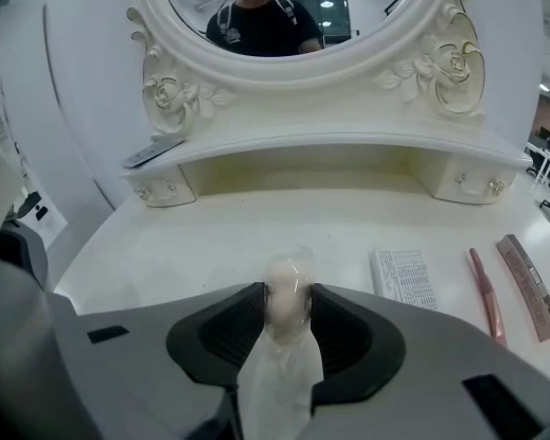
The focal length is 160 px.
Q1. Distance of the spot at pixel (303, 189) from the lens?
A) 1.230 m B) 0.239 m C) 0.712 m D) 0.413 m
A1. B

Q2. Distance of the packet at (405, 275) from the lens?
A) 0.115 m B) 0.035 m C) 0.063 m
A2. A

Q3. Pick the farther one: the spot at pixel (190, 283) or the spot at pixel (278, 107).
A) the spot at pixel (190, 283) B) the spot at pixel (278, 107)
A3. B

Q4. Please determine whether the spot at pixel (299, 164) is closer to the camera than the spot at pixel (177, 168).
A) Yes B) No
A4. B

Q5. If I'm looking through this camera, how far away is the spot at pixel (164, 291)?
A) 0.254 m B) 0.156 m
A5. B

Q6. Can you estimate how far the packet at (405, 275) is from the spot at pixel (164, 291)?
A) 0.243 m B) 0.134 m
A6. A

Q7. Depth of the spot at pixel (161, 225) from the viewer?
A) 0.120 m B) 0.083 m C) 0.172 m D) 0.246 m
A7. D

